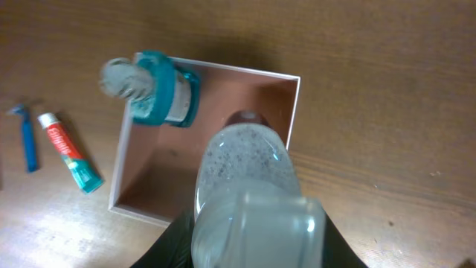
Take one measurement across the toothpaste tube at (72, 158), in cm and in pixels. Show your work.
Actual size ≈ 14.8 cm
Endpoints: (41, 115), (95, 189)
Apparent size = √((95 − 41)² + (189 − 115)²) = 92 px
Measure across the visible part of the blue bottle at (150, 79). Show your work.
Actual size ≈ 7.4 cm
Endpoints: (148, 124), (152, 51)
Apparent size = √((152 − 148)² + (124 − 51)²) = 73 px
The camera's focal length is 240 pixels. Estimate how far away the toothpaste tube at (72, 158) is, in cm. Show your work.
Distance from the camera = focal length × actual size ÷ apparent size = 240 × 14.8 ÷ 92 = 38.6 cm
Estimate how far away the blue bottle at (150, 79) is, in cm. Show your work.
Distance from the camera = focal length × actual size ÷ apparent size = 240 × 7.4 ÷ 73 = 24.3 cm
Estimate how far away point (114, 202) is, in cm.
29.0
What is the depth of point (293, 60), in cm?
34.7
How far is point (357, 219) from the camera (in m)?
0.332
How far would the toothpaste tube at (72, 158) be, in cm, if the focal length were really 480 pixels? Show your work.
Distance from the camera = focal length × actual size ÷ apparent size = 480 × 14.8 ÷ 92 = 77.2 cm
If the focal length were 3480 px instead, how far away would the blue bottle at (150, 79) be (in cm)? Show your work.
Distance from the camera = focal length × actual size ÷ apparent size = 3480 × 7.4 ÷ 73 = 352.8 cm
